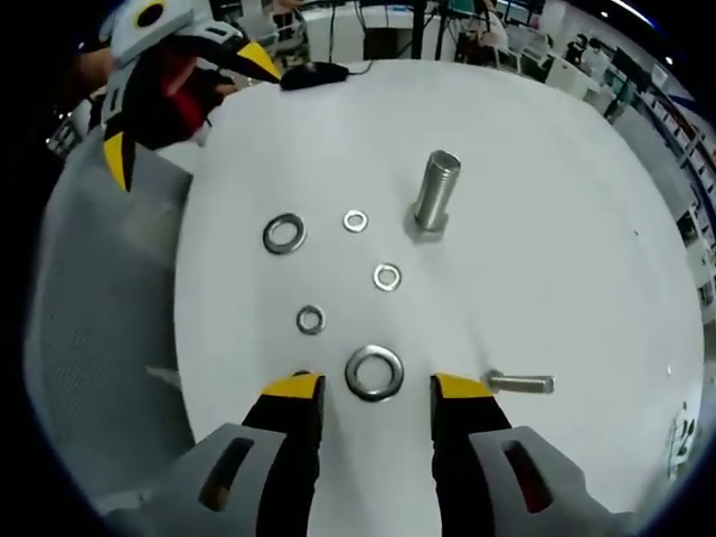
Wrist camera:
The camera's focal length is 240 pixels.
[request] What's the depth of the small washers at (387, 276) in this frame? Use a full sentence.
[reply] The depth at the small washers at (387, 276) is 6.2 in.
[request] I want to know how far the large washer at (350, 373) is from the camera. Use a full sentence.
[reply] From the viewpoint of this photo, the large washer at (350, 373) is 5.3 in away.
[request] How far is it from pixel (514, 370) over to the large washer at (350, 373)? Use a full sentence.
[reply] The direct distance between pixel (514, 370) and the large washer at (350, 373) works out to 4.3 in.
[request] Which is more close to camera, pixel (333, 275) or the large bolt at (434, 192)? Use a full sentence.
[reply] Comparing how far pixel (333, 275) and the large bolt at (434, 192) are from the camera, the nearer is the large bolt at (434, 192).
